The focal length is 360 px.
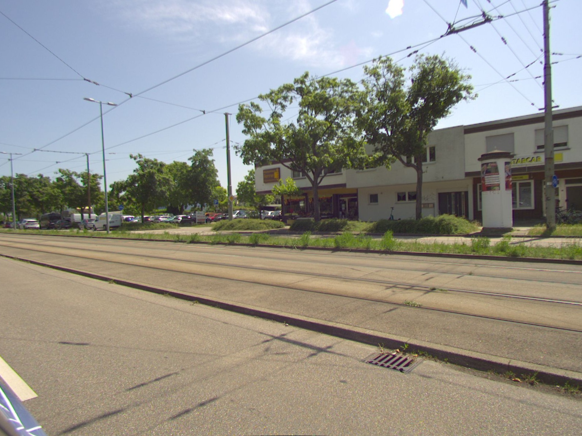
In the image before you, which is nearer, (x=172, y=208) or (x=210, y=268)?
(x=210, y=268)

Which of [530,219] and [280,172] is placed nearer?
[530,219]

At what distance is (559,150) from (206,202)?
37353 millimetres

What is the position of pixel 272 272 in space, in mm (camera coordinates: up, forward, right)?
(-1320, 9099, -466)

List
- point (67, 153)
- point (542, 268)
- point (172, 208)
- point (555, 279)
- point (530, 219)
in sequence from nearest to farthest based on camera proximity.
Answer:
point (555, 279), point (542, 268), point (67, 153), point (530, 219), point (172, 208)

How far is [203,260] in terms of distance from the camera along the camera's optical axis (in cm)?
1203

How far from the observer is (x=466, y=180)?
27778 millimetres

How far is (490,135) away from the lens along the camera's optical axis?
24964mm

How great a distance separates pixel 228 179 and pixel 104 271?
2330 centimetres

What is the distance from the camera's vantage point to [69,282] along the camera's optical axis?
359 inches

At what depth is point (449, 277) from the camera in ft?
24.9

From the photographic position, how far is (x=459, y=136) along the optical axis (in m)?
26.2

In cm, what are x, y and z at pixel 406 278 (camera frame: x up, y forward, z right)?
(-123, 757, 242)

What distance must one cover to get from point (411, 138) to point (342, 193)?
15.0m

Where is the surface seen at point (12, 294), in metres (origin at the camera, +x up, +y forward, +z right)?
(-1.58, 7.69, -5.88)

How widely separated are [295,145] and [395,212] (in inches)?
447

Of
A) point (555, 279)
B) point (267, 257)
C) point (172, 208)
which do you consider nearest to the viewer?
point (555, 279)

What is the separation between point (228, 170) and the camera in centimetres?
3324

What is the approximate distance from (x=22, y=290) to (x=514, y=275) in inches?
419

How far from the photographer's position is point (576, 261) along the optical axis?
27.4ft

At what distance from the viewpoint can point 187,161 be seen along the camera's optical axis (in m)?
46.5

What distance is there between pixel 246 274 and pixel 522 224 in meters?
20.9

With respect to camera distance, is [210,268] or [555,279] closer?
[555,279]
